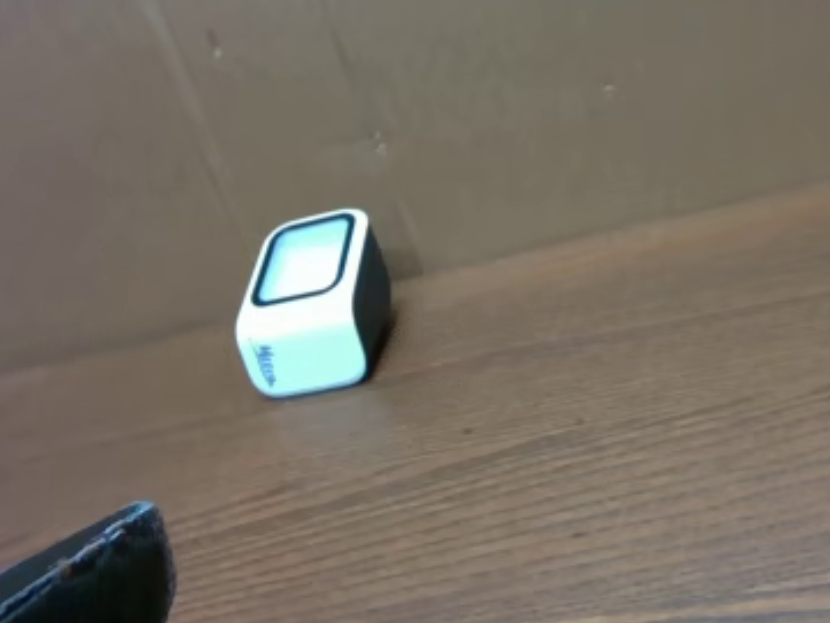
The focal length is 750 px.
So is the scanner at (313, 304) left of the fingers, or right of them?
Left

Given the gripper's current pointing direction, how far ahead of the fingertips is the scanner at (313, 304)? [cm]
Approx. 38.8 centimetres

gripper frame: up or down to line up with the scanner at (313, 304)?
Down

